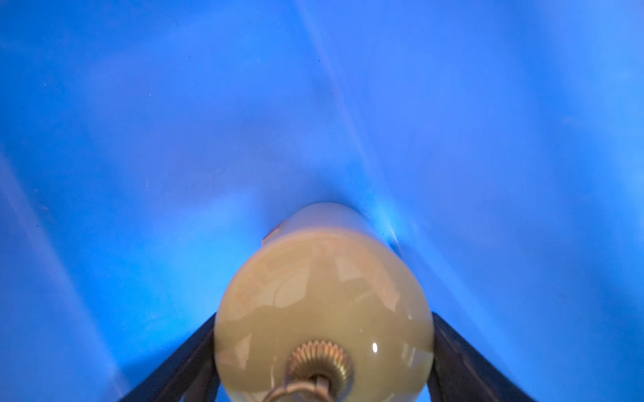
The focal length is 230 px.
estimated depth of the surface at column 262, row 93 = 156 millimeters
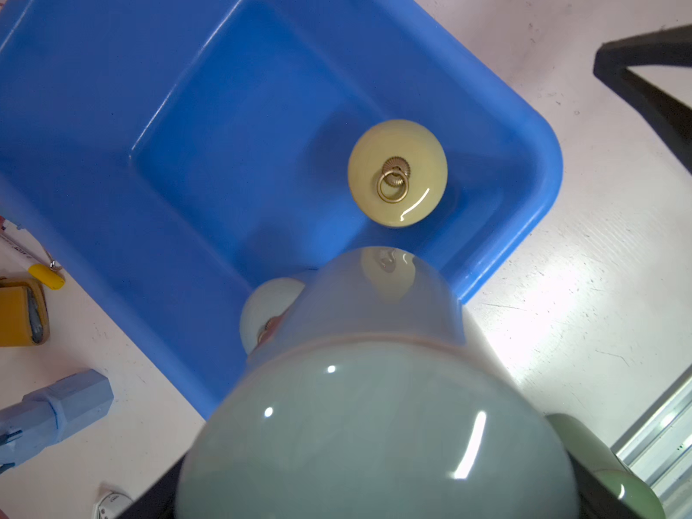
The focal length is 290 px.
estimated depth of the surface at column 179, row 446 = 384 millimeters
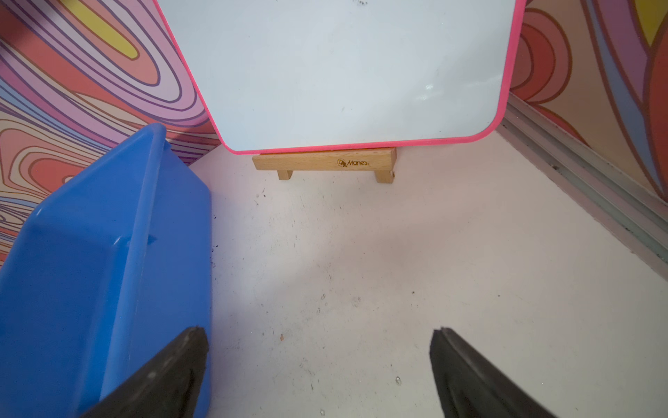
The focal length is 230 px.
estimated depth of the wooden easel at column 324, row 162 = 283 millimeters
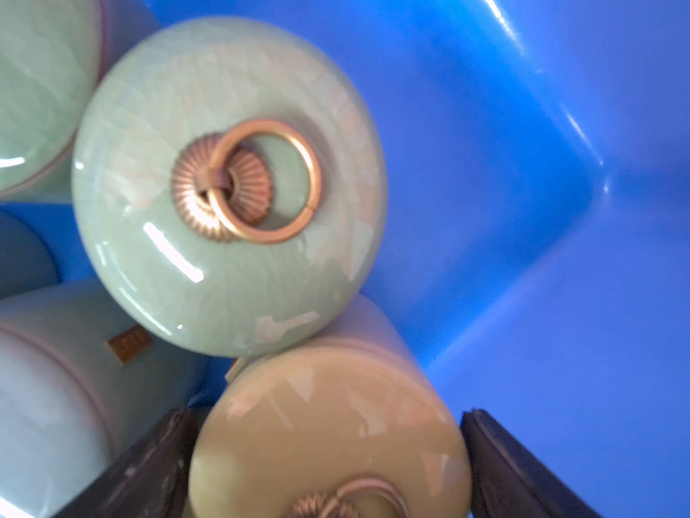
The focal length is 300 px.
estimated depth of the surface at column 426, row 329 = 175 millimeters
